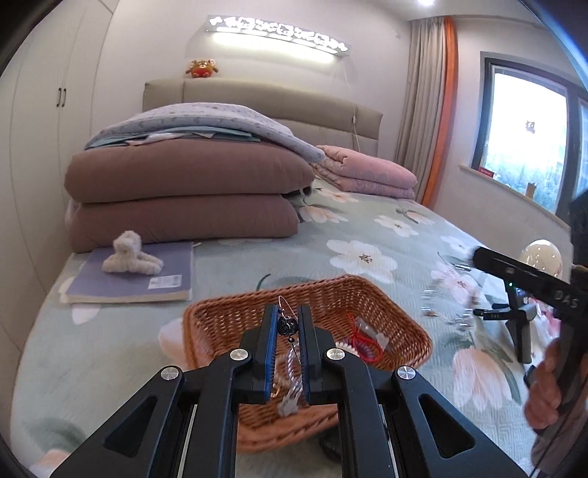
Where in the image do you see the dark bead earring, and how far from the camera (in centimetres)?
[286, 325], 12 centimetres

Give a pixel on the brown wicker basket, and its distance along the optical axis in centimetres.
[397, 313], 30 centimetres

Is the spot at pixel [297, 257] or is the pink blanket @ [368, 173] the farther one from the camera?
the pink blanket @ [368, 173]

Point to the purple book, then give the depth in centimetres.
[136, 276], 35 centimetres

